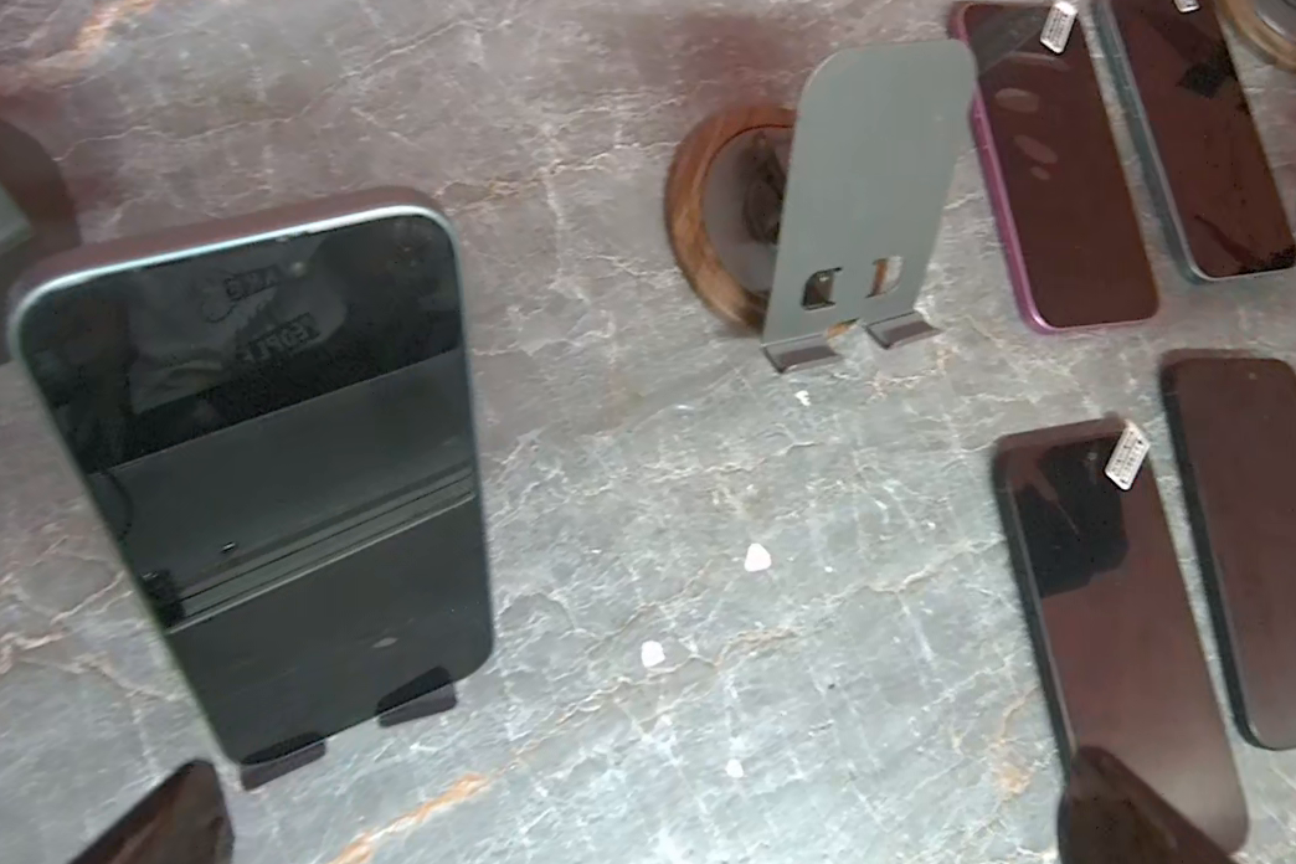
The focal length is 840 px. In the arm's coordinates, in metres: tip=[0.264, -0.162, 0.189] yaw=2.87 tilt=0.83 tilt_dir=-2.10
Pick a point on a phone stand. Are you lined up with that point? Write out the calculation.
Phone stand: pixel (831, 238)
Where the gripper would land if lowered vertically: (477, 699)
Offset right in the picture ≈ 0.104 m
Offset up in the picture ≈ 0.133 m
Picture right, in the arm's axes = (cos(yaw), sin(yaw)) = (cos(2.87), sin(2.87)) = (-0.963, 0.268)
Picture up, in the arm's axes = (-sin(yaw), cos(yaw)) = (-0.268, -0.963)
Move = offset right × picture right + offset up × picture up = 0.104 × (-0.963, 0.268) + 0.133 × (-0.268, -0.963) = (-0.136, -0.100) m
New position = tip + move = (0.264, -0.162) + (-0.136, -0.100) = (0.128, -0.262) m
Distance to move = √((-0.136)² + (-0.100)²) = 0.169 m
Lined up (within 0.02 m)? 0.169 ≥ 0.02, so no
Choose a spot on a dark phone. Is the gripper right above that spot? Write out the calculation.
Dark phone: pixel (1095, 564)
Where the gripper would land if lowered vertically: (477, 699)
Offset right in the picture ≈ 0.235 m
Offset up in the picture ≈ 0.039 m
Picture right, in the arm's axes = (cos(yaw), sin(yaw)) = (cos(2.87), sin(2.87)) = (-0.963, 0.268)
Picture up, in the arm's axes = (-sin(yaw), cos(yaw)) = (-0.268, -0.963)
Move = offset right × picture right + offset up × picture up = 0.235 × (-0.963, 0.268) + 0.039 × (-0.268, -0.963) = (-0.237, 0.025) m
New position = tip + move = (0.264, -0.162) + (-0.237, 0.025) = (0.027, -0.137) m
Distance to move = √((-0.237)² + 0.025²) = 0.238 m
Lined up (within 0.02 m)? 0.238 ≥ 0.02, so no
